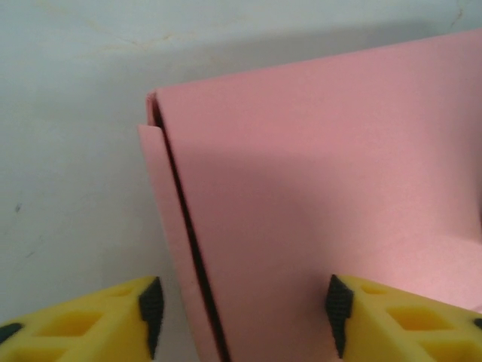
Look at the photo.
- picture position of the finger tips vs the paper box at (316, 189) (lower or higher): lower
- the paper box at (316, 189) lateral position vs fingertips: right by 1in
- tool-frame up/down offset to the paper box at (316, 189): up by 1in
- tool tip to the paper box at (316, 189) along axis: 1in
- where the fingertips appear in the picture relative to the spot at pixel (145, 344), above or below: above
